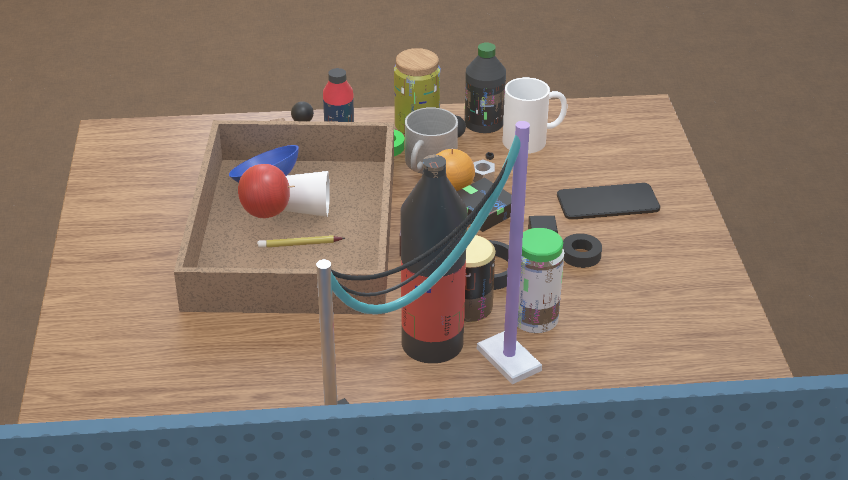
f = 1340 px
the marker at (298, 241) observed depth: 2.07 meters
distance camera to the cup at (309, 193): 2.09 meters
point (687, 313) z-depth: 1.96 meters
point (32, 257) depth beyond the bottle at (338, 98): 0.83 meters
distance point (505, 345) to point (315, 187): 0.43 meters
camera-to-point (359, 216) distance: 2.14 meters
